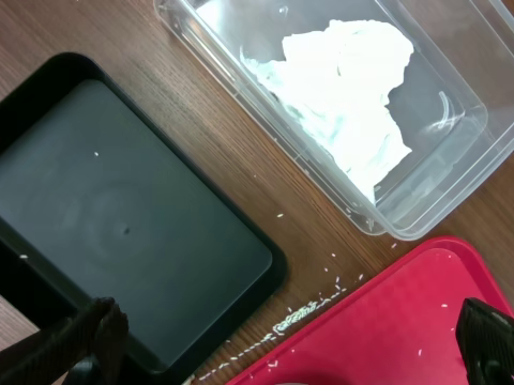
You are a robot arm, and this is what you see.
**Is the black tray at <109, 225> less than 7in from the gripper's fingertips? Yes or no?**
no

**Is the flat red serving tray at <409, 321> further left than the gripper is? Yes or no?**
no

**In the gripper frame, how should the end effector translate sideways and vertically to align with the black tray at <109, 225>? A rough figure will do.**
17cm left, 10cm down.

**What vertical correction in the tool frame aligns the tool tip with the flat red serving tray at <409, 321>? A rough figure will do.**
21cm down.

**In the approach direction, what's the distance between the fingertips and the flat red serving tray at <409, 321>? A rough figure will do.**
20cm forward.

